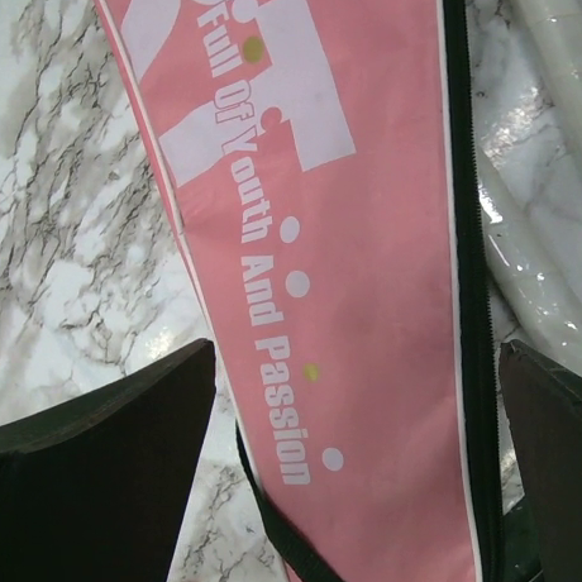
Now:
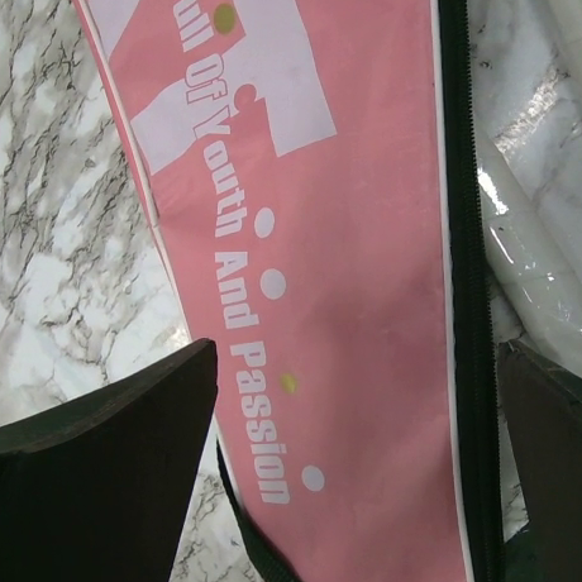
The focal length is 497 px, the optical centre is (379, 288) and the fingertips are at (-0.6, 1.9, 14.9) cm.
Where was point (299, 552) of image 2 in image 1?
[318, 528]
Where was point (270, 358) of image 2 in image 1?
[293, 351]
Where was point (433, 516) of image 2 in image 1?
[442, 491]
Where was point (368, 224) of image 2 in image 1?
[384, 231]
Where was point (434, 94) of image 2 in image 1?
[442, 120]
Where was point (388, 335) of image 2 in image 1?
[402, 329]
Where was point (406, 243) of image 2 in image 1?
[418, 248]
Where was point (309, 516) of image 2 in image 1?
[328, 495]
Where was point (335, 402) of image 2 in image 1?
[354, 389]
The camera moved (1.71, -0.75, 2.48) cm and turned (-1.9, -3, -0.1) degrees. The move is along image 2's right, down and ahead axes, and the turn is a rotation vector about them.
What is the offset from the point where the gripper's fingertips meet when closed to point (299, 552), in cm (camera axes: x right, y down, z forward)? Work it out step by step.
Same point in image 1: (318, 528)
Lens distortion: small
Corrected for the turn = (318, 528) rotated by (1.9, 3, 0.1) degrees = (345, 507)
Shift in x = 345 − 299 = 46 px
Pixels from centre = 345 − 379 = -34 px
Depth = (focal length × move right − pixels from centre × move ahead) ÷ shift = (497 × 1.71 − (-34) × 2.48) ÷ 46 = (849.87 − (-84.32)) ÷ 46 = 934.19 ÷ 46 = 20.3 cm
Right of the camera = (x − centre x) × depth ÷ focal length = (299 − 379) × 20.3 ÷ 497 = -3.3 cm
Down from the camera = (y − centre y) × depth ÷ focal length = (552 − 288) × 20.3 ÷ 497 = 10.8 cm
From the fingertips = (right, down, depth) − fingertips = (-3.3, 10.8, 20.3) − (-0.6, 1.9, 14.9) = (-2.7, 8.9, 5.4) cm
Between the fingers? no
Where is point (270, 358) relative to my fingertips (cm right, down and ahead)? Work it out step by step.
Same point in image 1: (293, 351)
Lens distortion: small
Corrected for the turn = (293, 351) rotated by (1.9, 3, 0.1) degrees = (320, 334)
Shift in x = 320 − 270 = 50 px
Pixels from centre = 320 − 379 = -59 px
Depth = (focal length × move right − pixels from centre × move ahead) ÷ shift = (497 × 1.71 − (-59) × 2.48) ÷ 50 = (849.87 − (-146.32)) ÷ 50 = 996.19 ÷ 50 = 19.9 cm
Right of the camera = (x − centre x) × depth ÷ focal length = (270 − 379) × 19.9 ÷ 497 = -4.4 cm
Down from the camera = (y − centre y) × depth ÷ focal length = (358 − 288) × 19.9 ÷ 497 = 2.8 cm
From the fingertips = (right, down, depth) − fingertips = (-4.4, 2.8, 19.9) − (-0.6, 1.9, 14.9) = (-3.8, 0.9, 5.0) cm
Between the fingers? no
